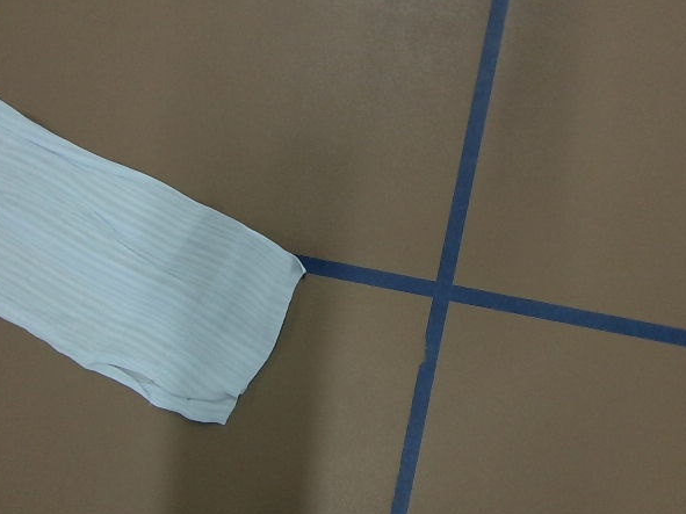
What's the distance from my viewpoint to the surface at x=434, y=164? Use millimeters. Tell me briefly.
In camera coordinates, the surface at x=434, y=164 has a depth of 323 mm.
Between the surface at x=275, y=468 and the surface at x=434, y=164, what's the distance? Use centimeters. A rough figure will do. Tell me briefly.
Straight-line distance, the surface at x=275, y=468 to the surface at x=434, y=164: 21 cm.
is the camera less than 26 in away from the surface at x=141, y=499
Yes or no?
yes
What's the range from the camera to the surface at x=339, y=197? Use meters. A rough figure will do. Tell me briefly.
Seen from the camera, the surface at x=339, y=197 lies at a depth of 0.33 m.
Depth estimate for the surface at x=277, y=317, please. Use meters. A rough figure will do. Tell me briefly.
The estimated depth of the surface at x=277, y=317 from the camera is 0.33 m.
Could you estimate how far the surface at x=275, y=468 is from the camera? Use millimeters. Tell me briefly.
The z-distance from the camera to the surface at x=275, y=468 is 334 mm.
